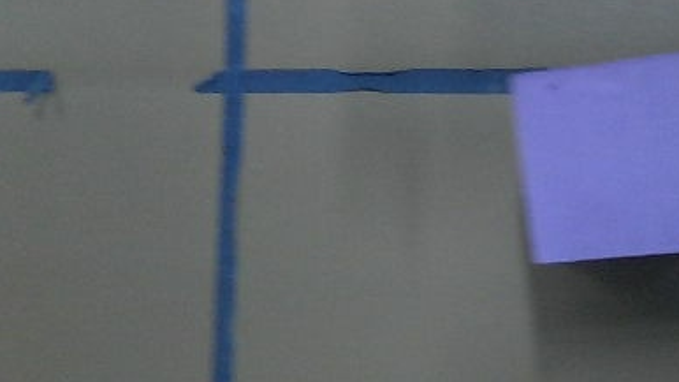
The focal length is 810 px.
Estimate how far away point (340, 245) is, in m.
0.328
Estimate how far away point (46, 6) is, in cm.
36.1
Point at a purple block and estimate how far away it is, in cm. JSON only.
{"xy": [621, 162], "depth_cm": 24.7}
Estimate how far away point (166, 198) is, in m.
0.345
